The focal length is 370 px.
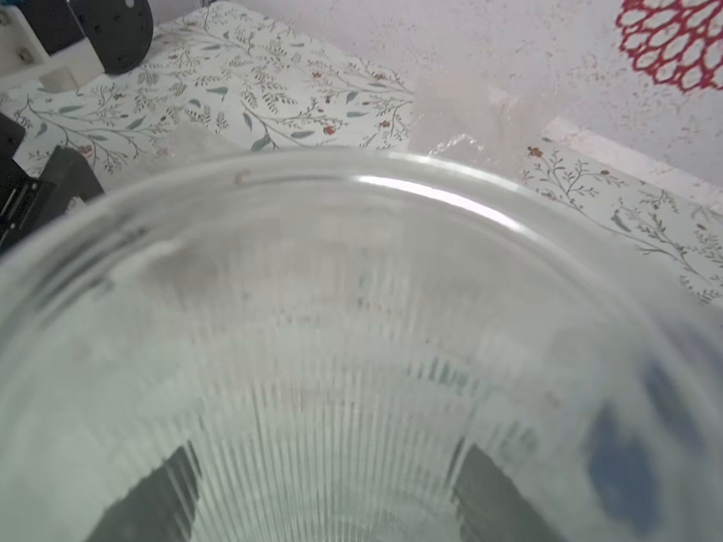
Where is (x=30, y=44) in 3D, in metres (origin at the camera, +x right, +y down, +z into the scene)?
(-0.169, -0.108, 0.168)

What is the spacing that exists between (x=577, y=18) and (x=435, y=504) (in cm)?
51.8

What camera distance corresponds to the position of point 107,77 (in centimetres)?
48.3

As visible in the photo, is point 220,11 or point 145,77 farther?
point 220,11

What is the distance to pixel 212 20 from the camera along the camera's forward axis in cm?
60.3

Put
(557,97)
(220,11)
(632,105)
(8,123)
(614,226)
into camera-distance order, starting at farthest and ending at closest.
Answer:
1. (220,11)
2. (557,97)
3. (632,105)
4. (614,226)
5. (8,123)

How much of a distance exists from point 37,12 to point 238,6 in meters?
0.583

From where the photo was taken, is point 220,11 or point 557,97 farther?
point 220,11

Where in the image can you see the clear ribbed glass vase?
[317,292]

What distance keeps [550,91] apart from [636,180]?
0.146m

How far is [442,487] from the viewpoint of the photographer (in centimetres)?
8.7

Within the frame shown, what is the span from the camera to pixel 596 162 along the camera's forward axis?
18.54 inches

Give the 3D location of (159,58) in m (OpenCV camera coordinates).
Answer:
(-0.311, -0.304, 0.524)

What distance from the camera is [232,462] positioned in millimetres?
95

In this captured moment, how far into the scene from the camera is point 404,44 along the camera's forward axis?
557mm

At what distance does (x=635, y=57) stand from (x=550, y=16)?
101 mm

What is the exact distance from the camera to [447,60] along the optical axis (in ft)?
1.764

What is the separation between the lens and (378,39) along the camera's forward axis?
57.3 centimetres
